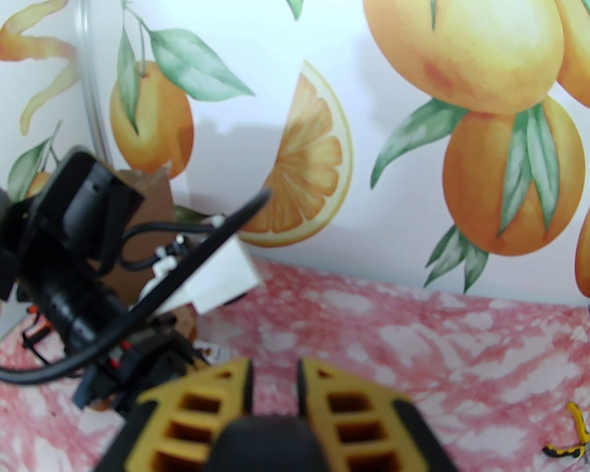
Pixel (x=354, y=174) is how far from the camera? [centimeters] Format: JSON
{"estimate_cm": 46.0}
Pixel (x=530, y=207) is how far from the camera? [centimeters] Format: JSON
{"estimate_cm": 34.1}
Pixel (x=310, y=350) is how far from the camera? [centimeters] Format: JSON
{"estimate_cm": 40.0}
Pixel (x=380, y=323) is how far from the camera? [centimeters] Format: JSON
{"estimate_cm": 42.7}
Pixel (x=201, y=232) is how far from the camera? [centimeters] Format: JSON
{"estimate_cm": 18.9}
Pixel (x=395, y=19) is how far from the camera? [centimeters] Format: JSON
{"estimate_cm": 31.6}
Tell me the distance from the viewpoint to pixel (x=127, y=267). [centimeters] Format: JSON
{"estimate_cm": 18.8}
